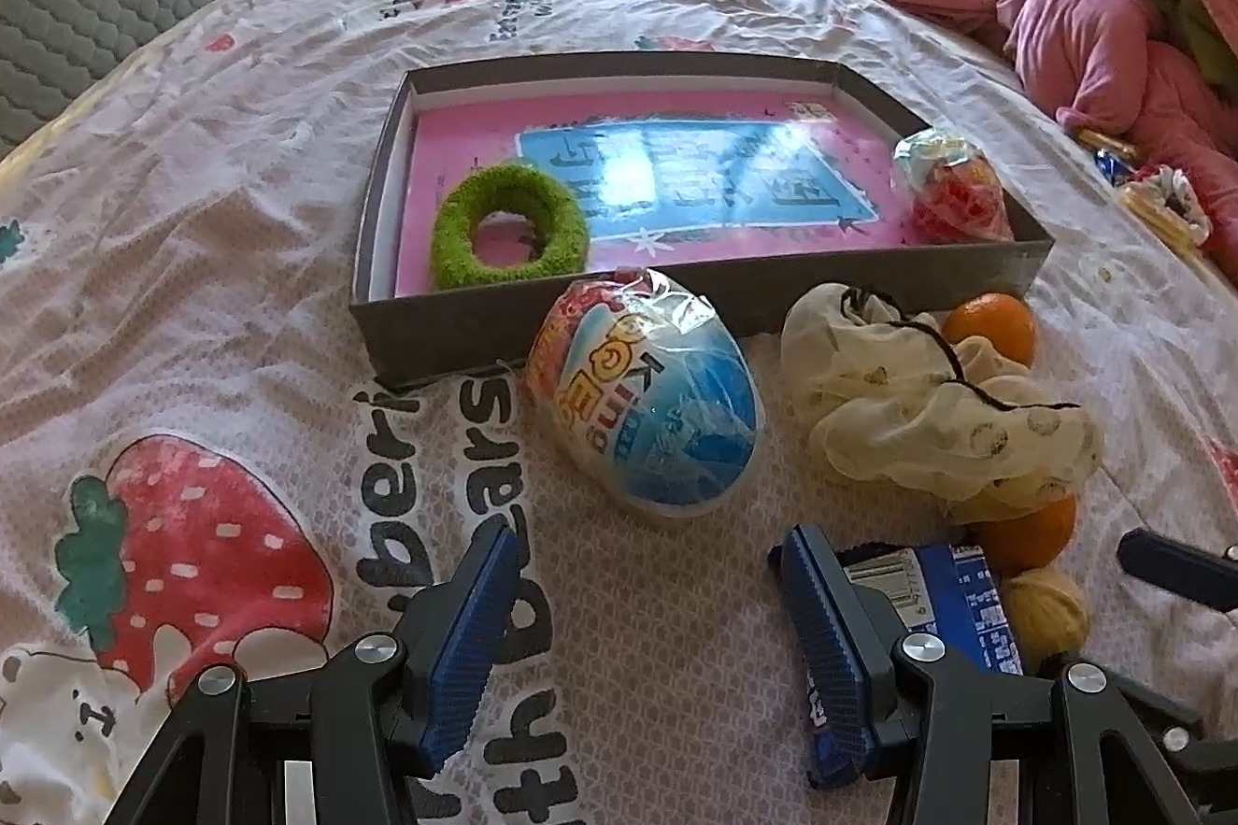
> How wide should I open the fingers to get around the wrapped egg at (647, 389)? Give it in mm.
63
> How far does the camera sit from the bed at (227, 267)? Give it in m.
0.206
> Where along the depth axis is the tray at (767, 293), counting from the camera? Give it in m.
0.198
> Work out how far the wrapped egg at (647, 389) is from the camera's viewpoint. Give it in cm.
12.6
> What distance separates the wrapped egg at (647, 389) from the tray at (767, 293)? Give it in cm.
8.9
